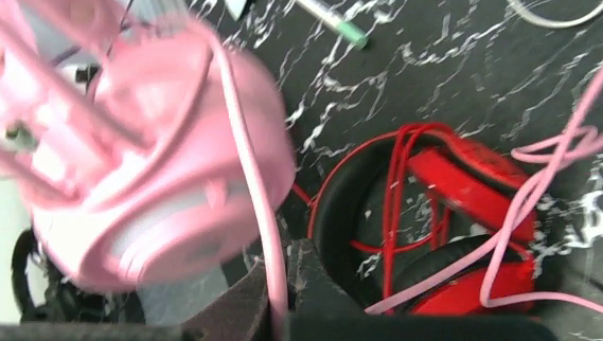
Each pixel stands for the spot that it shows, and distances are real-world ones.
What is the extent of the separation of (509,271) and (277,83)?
314 millimetres

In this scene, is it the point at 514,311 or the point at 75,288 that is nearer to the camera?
the point at 514,311

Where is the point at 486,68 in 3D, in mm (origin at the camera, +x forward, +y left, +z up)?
(321, -130, 71)

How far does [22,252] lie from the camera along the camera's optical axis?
79.2 centimetres

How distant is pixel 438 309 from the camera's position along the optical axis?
24.4cm

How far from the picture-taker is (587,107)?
0.888 feet

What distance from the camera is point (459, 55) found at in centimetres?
33.6

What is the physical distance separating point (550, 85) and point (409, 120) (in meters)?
0.11

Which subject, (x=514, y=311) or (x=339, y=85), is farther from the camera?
(x=339, y=85)

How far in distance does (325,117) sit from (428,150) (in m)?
0.17

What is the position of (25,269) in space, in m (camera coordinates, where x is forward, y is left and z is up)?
(0.809, 0.485, -0.175)

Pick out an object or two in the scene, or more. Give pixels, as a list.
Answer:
- pink cable (261, 210)

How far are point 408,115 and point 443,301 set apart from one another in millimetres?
167

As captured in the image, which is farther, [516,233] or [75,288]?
[75,288]

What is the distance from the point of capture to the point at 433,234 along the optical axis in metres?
0.34

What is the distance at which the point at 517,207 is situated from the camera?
23.8cm

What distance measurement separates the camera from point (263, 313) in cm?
8.3

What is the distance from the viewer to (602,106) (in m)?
0.27
